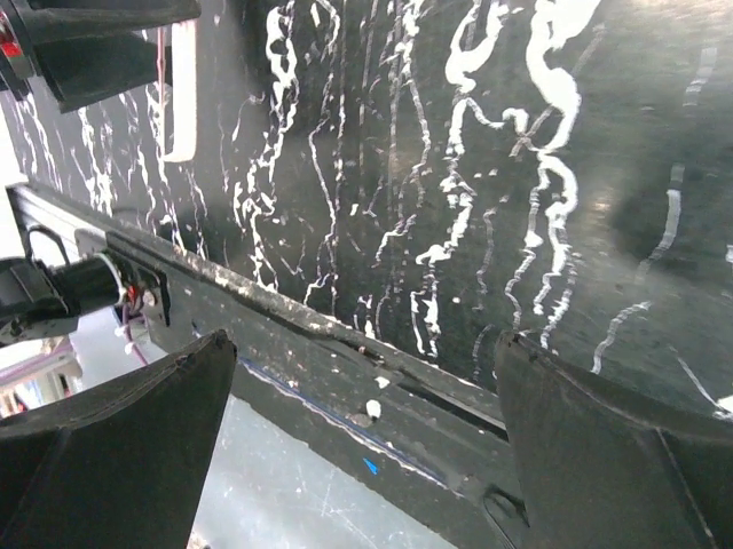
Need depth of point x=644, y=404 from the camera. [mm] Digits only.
85

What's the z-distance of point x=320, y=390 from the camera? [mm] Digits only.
383

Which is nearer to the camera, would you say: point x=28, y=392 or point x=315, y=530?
point x=315, y=530

